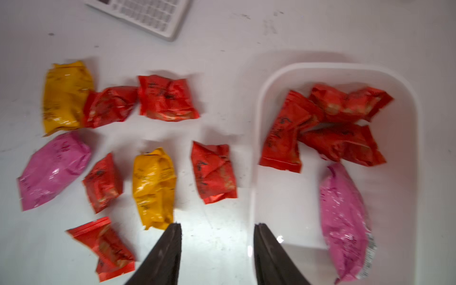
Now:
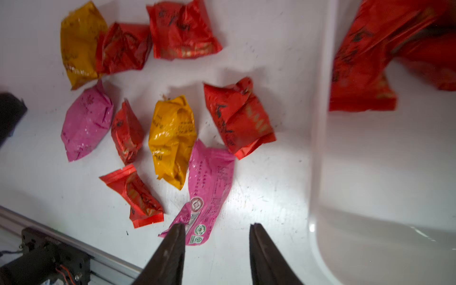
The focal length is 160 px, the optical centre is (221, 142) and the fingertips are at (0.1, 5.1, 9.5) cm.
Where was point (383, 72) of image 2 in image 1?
[296, 146]
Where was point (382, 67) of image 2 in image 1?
[294, 143]
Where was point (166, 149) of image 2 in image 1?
[152, 197]
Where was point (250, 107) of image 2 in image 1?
[224, 169]
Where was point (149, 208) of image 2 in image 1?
[120, 260]
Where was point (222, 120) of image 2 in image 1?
[201, 173]
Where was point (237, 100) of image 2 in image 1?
[215, 162]
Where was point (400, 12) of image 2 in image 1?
[303, 113]
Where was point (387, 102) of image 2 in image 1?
[296, 167]
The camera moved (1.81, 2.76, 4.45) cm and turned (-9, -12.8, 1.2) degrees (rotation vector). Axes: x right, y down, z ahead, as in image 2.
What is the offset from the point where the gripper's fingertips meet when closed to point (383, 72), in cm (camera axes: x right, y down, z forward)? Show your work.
In image 1: (296, 146)
Lens distortion: small, but non-square pixels can throw off triangulation
Depth ≈ 13.5 cm
Right of the camera ≈ 13.7 cm
Down from the camera ≈ -5.6 cm
From the fingertips = (right, down, depth) - fingertips = (13.7, -5.6, 13.5) - (0.1, 5.1, 9.5) = (13.6, -10.7, 4.0) cm
Between the fingers? no
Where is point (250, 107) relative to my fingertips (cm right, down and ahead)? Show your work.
In image 1: (224, 169)
Lens distortion: small, but non-square pixels can throw off triangulation
Depth ≈ 16.2 cm
Right of the camera ≈ 2.9 cm
Down from the camera ≈ -3.3 cm
From the fingertips = (right, down, depth) - fingertips = (2.9, -3.3, 16.2) - (0.1, 5.1, 9.5) = (2.8, -8.4, 6.7) cm
Between the fingers? no
